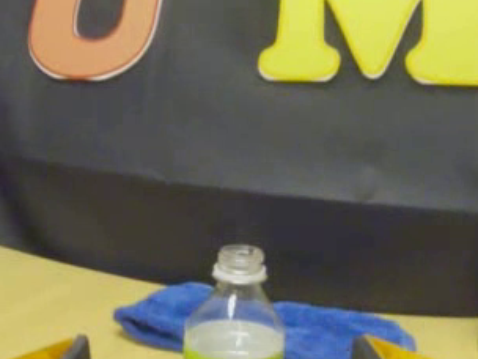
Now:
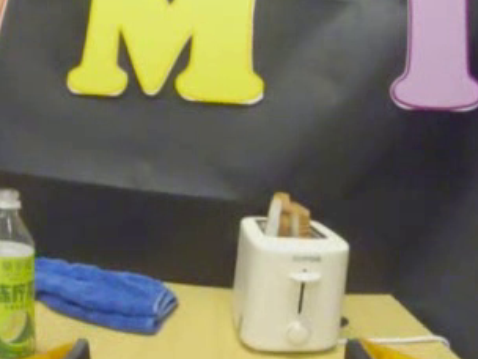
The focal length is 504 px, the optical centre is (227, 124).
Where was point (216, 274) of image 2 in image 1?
[462, 305]
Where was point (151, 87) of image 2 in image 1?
[373, 68]
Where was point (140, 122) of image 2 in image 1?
[358, 114]
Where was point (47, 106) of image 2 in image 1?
[234, 98]
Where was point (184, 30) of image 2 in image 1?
out of view
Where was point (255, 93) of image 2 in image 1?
out of view
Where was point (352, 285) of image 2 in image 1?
out of view
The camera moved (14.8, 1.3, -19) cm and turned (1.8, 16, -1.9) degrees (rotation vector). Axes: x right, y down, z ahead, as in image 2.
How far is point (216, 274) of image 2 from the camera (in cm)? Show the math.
Match in image 1: (462, 305)
Lens distortion: too large to triangulate
Estimated depth: about 82.8 cm
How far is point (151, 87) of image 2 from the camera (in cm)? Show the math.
Match in image 1: (373, 68)
Lens distortion: too large to triangulate
Estimated depth: about 87.0 cm
